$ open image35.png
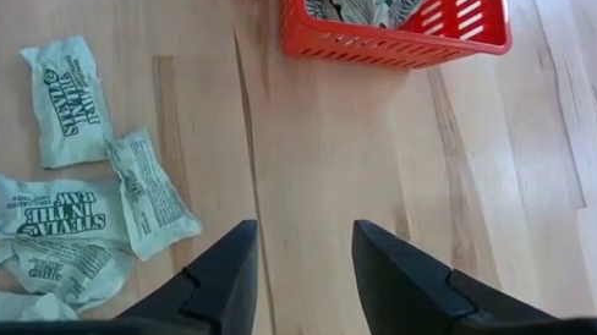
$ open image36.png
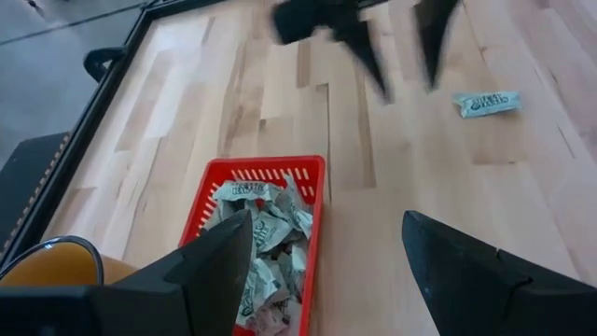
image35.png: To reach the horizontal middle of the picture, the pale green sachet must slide right.
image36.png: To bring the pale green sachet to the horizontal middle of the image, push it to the left.
